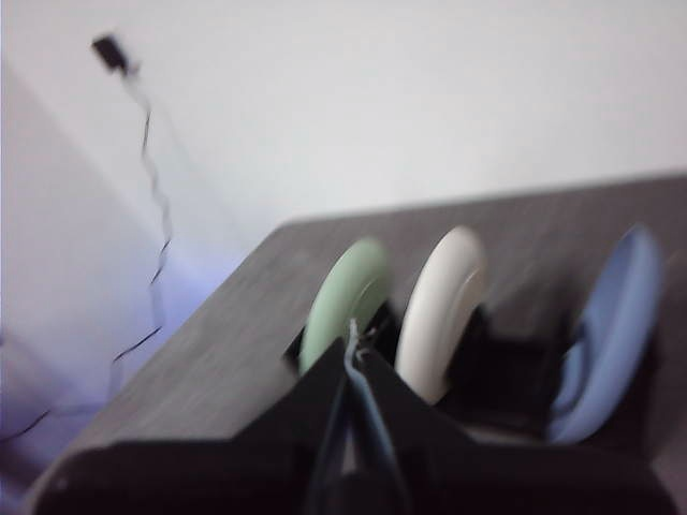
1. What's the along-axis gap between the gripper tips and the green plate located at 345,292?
About 0.360m.
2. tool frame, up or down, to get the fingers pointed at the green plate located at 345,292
Down.
